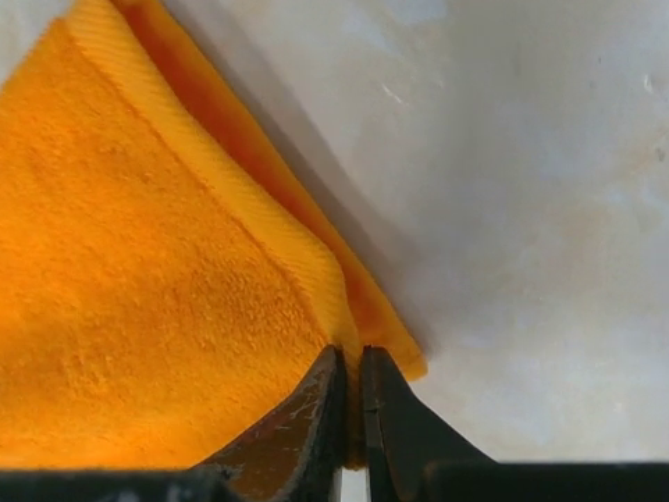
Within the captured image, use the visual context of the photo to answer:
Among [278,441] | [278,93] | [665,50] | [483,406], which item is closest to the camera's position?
[278,441]

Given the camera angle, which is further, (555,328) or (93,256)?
(93,256)

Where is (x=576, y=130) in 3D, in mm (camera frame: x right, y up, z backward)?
(50, 25, -121)

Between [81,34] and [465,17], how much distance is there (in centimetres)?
8.9

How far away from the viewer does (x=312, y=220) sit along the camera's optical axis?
15.0cm

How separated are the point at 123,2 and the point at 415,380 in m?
0.117

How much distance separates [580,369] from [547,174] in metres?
0.052

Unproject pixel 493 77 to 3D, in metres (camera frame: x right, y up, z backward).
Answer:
(0.032, 0.035, -0.122)

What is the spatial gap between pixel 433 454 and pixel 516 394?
0.277 feet

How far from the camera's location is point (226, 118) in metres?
0.145

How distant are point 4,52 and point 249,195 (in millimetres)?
75

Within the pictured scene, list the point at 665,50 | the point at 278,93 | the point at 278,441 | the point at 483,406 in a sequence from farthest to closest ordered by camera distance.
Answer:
the point at 483,406
the point at 278,93
the point at 665,50
the point at 278,441

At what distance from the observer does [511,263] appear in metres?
0.139

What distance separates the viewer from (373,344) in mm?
155

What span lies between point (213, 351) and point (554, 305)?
0.092m

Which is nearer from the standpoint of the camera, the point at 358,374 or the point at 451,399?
the point at 358,374

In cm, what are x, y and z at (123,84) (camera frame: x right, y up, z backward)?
(-5.0, 4.0, -14.8)

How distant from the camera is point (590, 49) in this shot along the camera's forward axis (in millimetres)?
113

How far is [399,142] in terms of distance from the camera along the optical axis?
13.5 centimetres

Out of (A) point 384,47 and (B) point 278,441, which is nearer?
(B) point 278,441

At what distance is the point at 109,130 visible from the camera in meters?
0.157

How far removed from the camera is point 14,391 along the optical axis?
0.680ft

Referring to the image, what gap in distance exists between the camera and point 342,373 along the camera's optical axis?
123 mm
